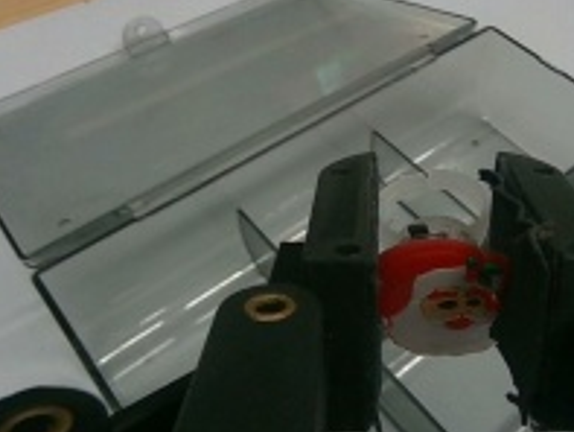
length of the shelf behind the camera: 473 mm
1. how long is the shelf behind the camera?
the shelf behind the camera is 473 mm long.
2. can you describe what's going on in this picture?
a dark gripper is holding a small round trinket with a face on it over a clear plastic box. the box has dividers inside and its lid is flipped back, and it's sitting on a pale surface.
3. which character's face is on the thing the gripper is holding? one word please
santa
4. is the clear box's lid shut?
no, it's open
5. How far back from the lens is the open lid at (196, 100)? [millimeters] Format: JSON
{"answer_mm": 280}
